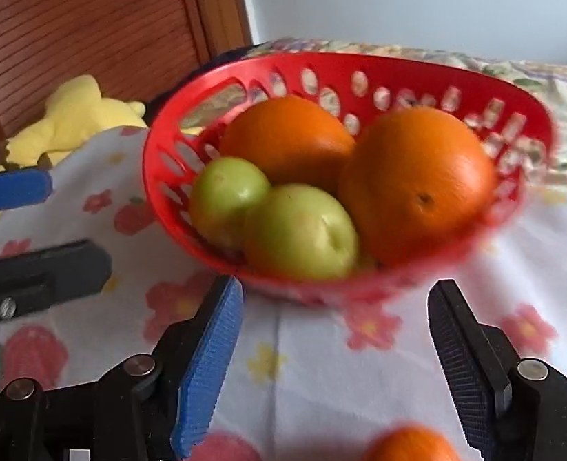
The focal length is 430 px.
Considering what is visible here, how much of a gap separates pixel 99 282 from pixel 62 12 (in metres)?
0.935

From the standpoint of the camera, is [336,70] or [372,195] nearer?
[372,195]

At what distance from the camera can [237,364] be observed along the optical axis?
24.6cm

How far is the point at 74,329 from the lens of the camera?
284mm

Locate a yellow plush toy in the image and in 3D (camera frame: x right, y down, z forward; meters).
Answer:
(78, 125), at (-0.353, -0.164, 0.644)

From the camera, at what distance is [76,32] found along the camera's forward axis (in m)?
0.831

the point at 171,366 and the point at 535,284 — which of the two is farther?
the point at 535,284

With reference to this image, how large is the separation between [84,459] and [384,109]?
0.336 m

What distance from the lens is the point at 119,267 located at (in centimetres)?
32.4

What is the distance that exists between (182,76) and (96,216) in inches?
36.10

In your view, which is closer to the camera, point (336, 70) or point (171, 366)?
point (171, 366)

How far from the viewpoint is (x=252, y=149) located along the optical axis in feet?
0.840

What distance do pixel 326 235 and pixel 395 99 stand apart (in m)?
0.191

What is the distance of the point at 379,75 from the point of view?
0.321m

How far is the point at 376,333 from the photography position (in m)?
0.243

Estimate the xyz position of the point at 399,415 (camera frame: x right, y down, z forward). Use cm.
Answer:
(5.8, 10.0, 20.3)

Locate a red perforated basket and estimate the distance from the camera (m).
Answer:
[346, 60], 0.324 m

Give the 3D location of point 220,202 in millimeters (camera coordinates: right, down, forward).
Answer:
(-33, -14, 216)

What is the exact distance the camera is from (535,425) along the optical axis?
0.191 ft
